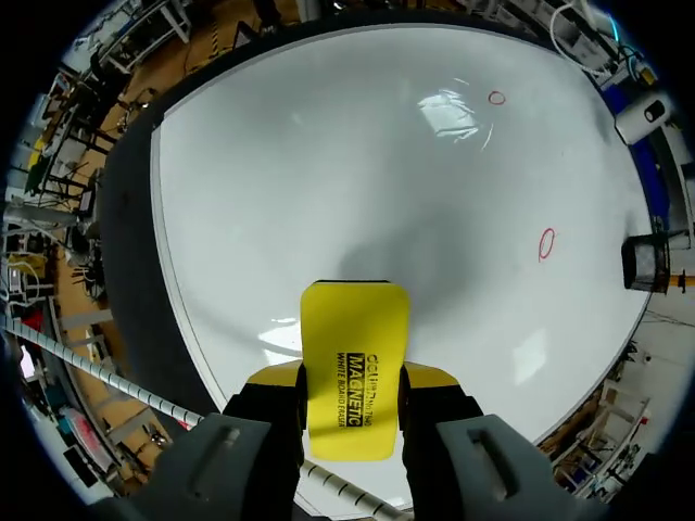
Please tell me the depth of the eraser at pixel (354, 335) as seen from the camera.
around 9.2 centimeters
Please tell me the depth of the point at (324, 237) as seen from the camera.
around 16.3 centimeters
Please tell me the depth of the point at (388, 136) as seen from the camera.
around 16.3 centimeters
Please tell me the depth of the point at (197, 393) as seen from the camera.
around 16.6 centimeters
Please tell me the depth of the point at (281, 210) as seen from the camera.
around 16.4 centimeters
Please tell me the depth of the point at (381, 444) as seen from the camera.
around 9.0 centimeters
